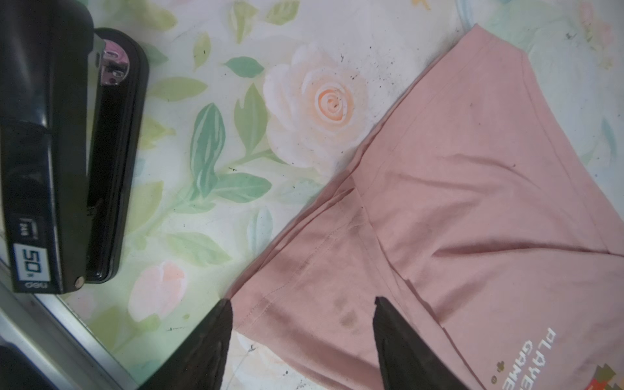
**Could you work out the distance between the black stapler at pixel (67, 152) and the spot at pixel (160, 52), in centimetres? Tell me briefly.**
Roughly 9.0cm in a straight line.

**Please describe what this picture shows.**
The picture shows a pink fabric item with printed lettering and a black stapler on a floral-patterned surface, with dark gripper fingers visible at the bottom edge.

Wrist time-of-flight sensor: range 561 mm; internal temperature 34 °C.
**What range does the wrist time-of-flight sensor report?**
The wrist time-of-flight sensor reports a range of 561 mm.

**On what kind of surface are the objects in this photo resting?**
The objects are resting on a pale surface with a pattern of flowers and green leaves.

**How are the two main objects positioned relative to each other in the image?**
The black stapler is to the left of the pink fabric item.

